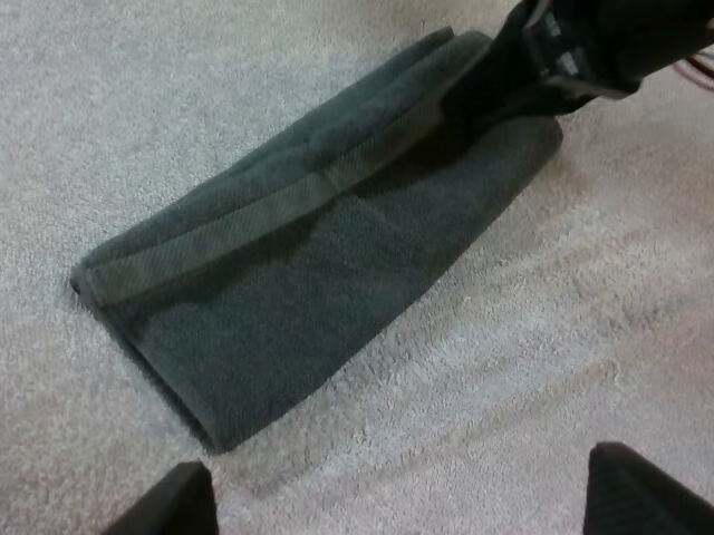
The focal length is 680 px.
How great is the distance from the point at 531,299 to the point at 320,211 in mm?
149

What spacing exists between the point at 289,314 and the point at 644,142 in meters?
0.31

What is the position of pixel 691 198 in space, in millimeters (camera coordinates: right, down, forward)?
(238, -60, 511)

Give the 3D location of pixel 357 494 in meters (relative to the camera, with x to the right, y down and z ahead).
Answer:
(-0.008, 0.117, 0.371)

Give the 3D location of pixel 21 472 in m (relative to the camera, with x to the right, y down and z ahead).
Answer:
(-0.166, 0.092, 0.325)

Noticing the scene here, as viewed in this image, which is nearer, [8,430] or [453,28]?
[8,430]

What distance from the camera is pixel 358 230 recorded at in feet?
1.35

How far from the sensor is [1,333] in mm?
341

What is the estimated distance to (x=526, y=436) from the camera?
0.41m

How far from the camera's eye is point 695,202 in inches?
20.15

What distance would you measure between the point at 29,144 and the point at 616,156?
1.268ft

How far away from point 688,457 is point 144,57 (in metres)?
0.42

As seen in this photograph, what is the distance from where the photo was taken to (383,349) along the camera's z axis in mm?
402

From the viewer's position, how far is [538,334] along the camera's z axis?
1.431ft

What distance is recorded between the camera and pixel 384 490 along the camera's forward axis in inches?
14.82

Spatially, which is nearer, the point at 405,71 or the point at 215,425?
the point at 215,425

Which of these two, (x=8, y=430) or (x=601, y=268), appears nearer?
(x=8, y=430)

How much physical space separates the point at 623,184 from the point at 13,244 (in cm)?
39.5

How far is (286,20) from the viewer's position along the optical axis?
1.472ft

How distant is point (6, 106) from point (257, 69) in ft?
0.47

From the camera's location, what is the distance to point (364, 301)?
1.313ft
